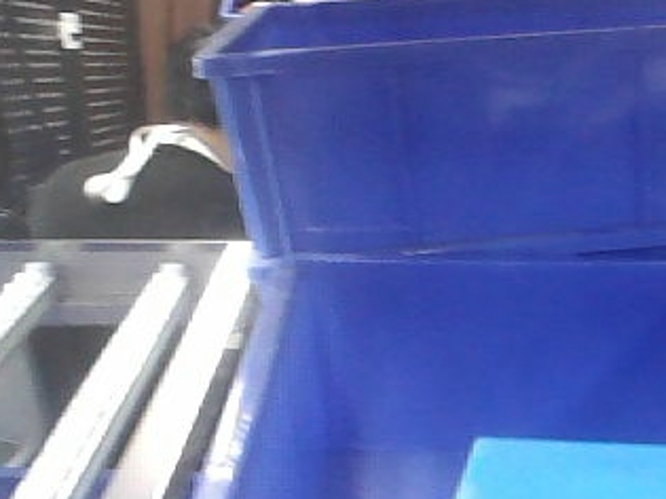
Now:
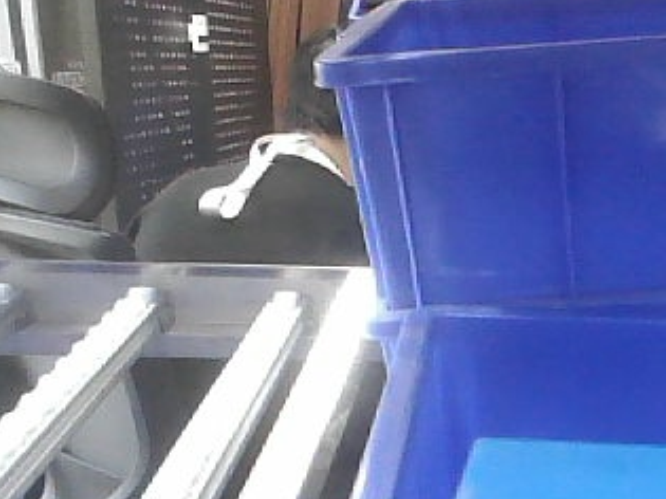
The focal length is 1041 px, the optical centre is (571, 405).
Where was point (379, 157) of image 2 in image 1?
[251, 137]
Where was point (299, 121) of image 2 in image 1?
[176, 112]
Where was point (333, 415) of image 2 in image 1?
[218, 366]
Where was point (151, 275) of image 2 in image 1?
[45, 252]
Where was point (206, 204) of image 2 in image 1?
[91, 189]
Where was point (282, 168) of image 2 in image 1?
[163, 156]
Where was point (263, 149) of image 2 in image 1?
[143, 138]
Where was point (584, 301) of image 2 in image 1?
[425, 249]
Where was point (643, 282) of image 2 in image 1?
[472, 234]
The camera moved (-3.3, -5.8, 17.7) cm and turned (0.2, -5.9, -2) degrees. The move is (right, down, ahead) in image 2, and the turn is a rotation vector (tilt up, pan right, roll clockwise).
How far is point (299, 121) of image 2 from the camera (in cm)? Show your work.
Match in image 1: (176, 112)
Lens distortion: small
With the camera's turn undone = (176, 112) rotated by (-0.2, 5.9, 2) degrees = (305, 114)
Parallax in y = 114 - 121 = -7 px, too small to triangulate
Depth by eye ≈ 143.4 cm
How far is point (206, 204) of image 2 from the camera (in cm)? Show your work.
Match in image 1: (91, 189)
Lens distortion: too large to triangulate
Depth by eye ≈ 134.6 cm
